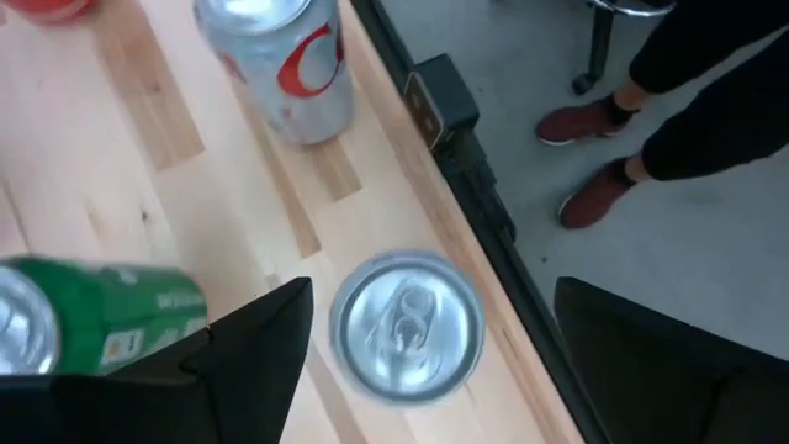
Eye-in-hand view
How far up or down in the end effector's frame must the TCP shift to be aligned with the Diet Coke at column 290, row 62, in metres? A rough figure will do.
0.06 up
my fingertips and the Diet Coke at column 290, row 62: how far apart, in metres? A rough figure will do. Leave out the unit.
0.14
